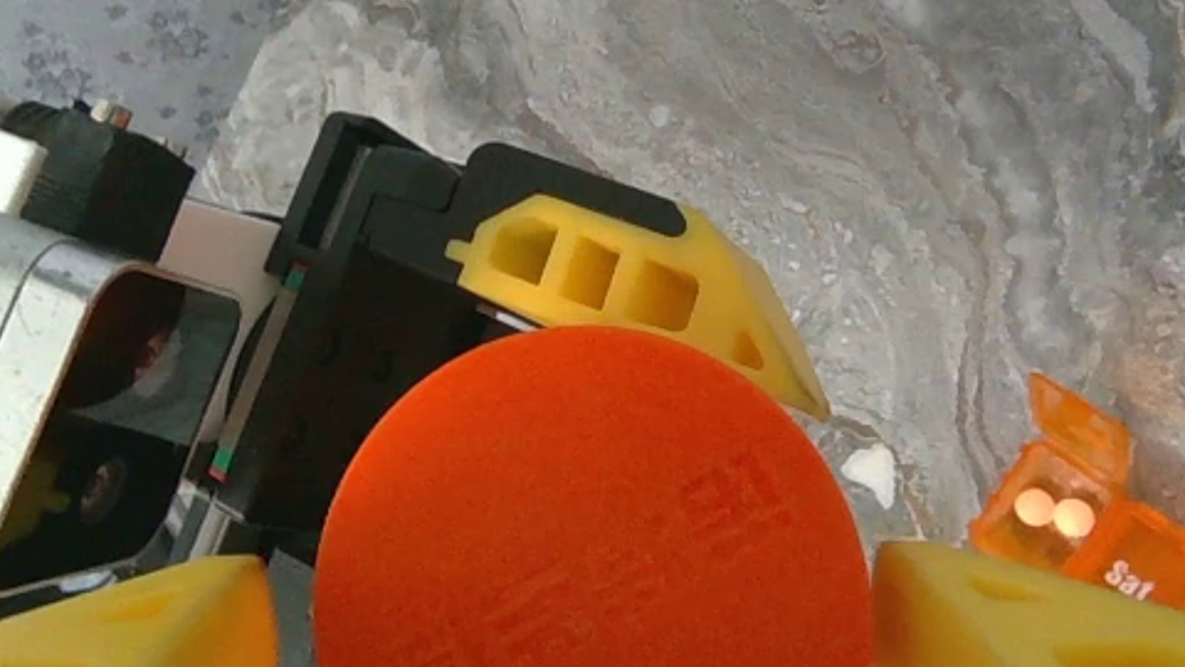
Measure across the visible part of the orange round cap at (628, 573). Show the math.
Physical span ≈ 4.8 cm
Edge pixels: (317, 573), (865, 573)
Span in the image = 865 - 317 = 548 px
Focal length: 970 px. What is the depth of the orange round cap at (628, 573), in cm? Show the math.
Distance from the camera = focal length * physical span / span in the image = 970 * 4.8 / 548 = 8.5 cm
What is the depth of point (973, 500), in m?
0.31
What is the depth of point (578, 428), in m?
0.09
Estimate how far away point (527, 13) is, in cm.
51.0
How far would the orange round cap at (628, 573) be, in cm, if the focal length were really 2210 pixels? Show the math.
Distance from the camera = focal length * physical span / span in the image = 2210 * 4.8 / 548 = 19.4 cm
